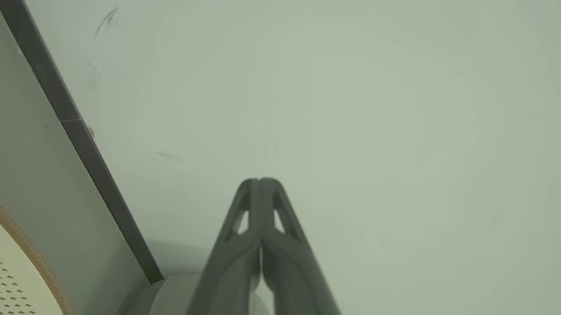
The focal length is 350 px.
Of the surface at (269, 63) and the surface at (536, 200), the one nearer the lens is the surface at (269, 63).
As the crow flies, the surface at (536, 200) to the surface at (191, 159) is 0.650m.
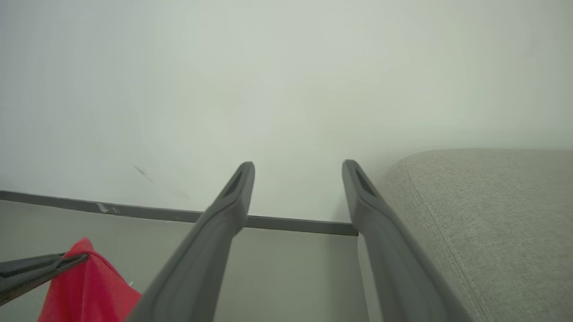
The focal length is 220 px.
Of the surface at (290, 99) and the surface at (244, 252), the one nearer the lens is the surface at (290, 99).
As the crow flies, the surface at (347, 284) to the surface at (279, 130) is 0.378m.
